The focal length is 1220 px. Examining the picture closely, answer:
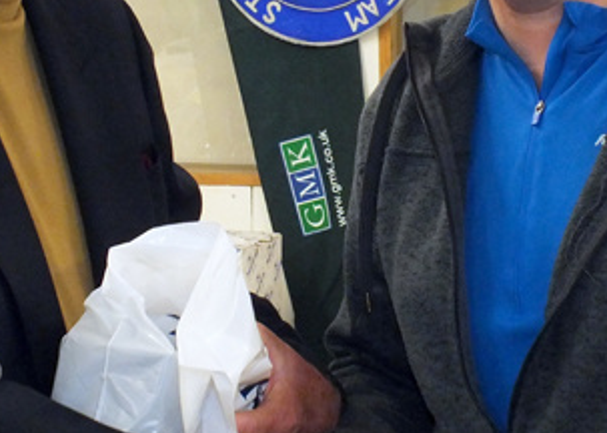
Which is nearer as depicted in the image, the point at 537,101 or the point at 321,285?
the point at 537,101

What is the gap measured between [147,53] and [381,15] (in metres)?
0.91

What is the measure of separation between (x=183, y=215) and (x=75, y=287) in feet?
0.95

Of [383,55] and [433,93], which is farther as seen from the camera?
[383,55]

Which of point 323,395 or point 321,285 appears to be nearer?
point 323,395

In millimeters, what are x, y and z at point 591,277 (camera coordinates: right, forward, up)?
(267, 1124, -57)

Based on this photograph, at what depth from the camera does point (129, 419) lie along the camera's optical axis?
1223mm

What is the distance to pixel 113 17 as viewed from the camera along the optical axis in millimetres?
1509

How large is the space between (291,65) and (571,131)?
1.29 metres

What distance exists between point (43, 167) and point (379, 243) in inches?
14.9

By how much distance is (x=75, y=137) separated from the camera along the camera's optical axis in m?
1.34

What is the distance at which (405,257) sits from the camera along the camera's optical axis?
51.2 inches

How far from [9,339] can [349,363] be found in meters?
0.47

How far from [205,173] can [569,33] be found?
1.42 m

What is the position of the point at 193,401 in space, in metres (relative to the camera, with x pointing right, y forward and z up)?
(-0.11, 1.24, -0.18)

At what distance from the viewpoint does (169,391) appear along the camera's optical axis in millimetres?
1244

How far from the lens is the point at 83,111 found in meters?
1.36

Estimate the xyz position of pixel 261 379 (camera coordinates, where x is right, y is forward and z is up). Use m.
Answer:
(-0.05, 1.36, -0.18)

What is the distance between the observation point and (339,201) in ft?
8.01

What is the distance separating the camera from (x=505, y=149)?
1258 millimetres

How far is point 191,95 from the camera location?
2589mm

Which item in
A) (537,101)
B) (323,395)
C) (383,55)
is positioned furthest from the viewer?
(383,55)

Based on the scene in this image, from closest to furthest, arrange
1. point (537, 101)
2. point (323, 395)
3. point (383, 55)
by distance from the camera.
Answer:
point (537, 101) → point (323, 395) → point (383, 55)
